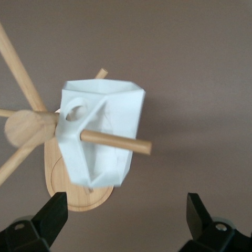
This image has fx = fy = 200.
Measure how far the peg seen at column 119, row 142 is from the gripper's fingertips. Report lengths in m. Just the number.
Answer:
0.053
